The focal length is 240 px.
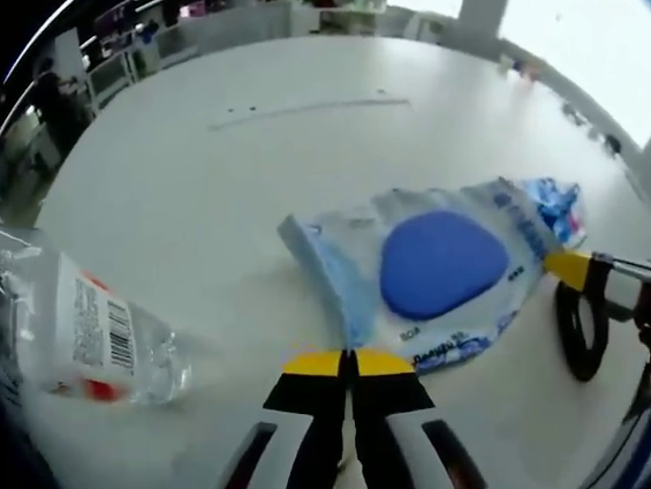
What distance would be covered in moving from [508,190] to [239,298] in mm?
255

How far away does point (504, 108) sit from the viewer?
37.1 cm

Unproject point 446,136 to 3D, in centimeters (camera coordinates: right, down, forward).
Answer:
(15.6, -14.2, 27.0)

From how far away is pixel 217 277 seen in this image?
16.7cm

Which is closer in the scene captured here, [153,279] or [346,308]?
[346,308]

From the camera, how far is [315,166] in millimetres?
227

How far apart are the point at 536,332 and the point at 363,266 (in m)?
0.164

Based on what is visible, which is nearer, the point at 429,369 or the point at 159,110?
the point at 429,369

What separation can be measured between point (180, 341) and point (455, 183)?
0.925 ft

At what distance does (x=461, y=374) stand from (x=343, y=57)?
24.32 inches

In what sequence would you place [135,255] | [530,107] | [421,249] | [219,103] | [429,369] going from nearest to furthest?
[429,369]
[421,249]
[135,255]
[219,103]
[530,107]

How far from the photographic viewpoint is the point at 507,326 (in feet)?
0.470

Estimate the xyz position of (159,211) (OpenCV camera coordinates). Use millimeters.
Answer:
(-165, -32, 200)

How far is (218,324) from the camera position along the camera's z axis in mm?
149

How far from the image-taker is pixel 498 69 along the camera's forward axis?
66.5 centimetres

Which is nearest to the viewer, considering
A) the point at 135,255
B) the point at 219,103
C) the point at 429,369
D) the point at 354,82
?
the point at 429,369

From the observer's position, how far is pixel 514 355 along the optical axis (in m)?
0.131

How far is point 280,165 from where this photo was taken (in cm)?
22.8

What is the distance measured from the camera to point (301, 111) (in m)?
0.288

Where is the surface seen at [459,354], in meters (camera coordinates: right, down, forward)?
(0.082, 0.069, 0.124)

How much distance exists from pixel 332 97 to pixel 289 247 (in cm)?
26.7

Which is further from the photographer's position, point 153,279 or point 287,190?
point 287,190

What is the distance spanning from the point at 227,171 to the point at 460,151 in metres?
0.269
